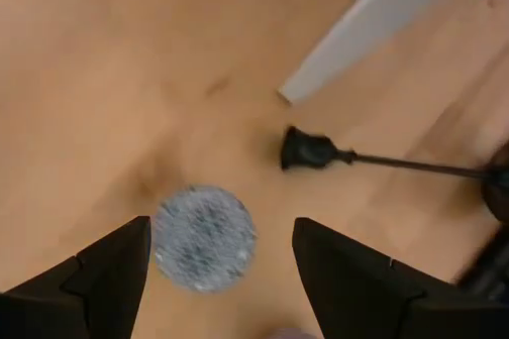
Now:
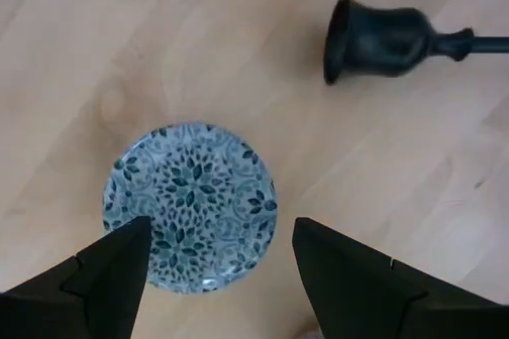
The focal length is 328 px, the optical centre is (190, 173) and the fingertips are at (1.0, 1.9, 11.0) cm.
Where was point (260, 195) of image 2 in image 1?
[246, 230]
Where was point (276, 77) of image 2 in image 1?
[253, 164]
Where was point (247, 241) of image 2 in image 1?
[238, 258]
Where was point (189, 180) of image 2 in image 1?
[206, 218]
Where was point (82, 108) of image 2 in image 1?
[126, 169]
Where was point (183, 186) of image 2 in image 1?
[202, 221]
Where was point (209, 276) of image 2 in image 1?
[213, 280]
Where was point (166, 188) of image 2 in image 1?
[193, 222]
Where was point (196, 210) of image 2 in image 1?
[210, 237]
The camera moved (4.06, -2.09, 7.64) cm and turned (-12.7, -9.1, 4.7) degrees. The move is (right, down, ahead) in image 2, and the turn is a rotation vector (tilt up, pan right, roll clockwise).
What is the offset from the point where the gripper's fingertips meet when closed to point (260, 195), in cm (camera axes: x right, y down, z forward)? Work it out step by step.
In image 1: (246, 230)
Lens distortion: small
With the camera's turn undone = (246, 230) rotated by (12.7, 9.1, -4.7) degrees = (302, 150)
Disparity in y = 150 - 195 = -45 px
Pixels from centre = 150 - 173 = -23 px
Depth = (focal length * move down - pixels from centre * move ahead) / disparity = (328 * (-2.09) - (-23) * 7.64) / (-45) = (-685.52 - (-175.72)) / (-45) = -509.8 / (-45) = 11.3 cm
Right of the camera = (x - centre x) * depth / focal length = (260 - 190) * 11.3 / 328 = 2.4 cm
Down from the camera = (y - centre y) * depth / focal length = (195 - 173) * 11.3 / 328 = 0.8 cm
Offset = (right, down, depth) - fingertips = (2.4, 0.8, 11.3) - (1.0, 1.9, 11.0) = (1.4, -1.1, 0.3) cm
Between the fingers? maybe
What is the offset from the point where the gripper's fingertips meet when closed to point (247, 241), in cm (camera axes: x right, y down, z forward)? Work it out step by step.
In image 1: (238, 258)
Lens distortion: small
With the camera's turn undone = (238, 258) rotated by (12.7, 9.1, -4.7) degrees = (295, 179)
Disparity in y = 179 - 241 = -62 px
Pixels from centre = 179 - 173 = 6 px
Depth = (focal length * move down - pixels from centre * move ahead) / disparity = (328 * (-2.09) - 6 * 7.64) / (-62) = (-685.52 - 45.84) / (-62) = -731.36 / (-62) = 11.8 cm
Right of the camera = (x - centre x) * depth / focal length = (247 - 190) * 11.8 / 328 = 2.1 cm
Down from the camera = (y - centre y) * depth / focal length = (241 - 173) * 11.8 / 328 = 2.4 cm
Offset = (right, down, depth) - fingertips = (2.1, 2.4, 11.8) - (1.0, 1.9, 11.0) = (1.1, 0.5, 0.8) cm
Between the fingers? maybe
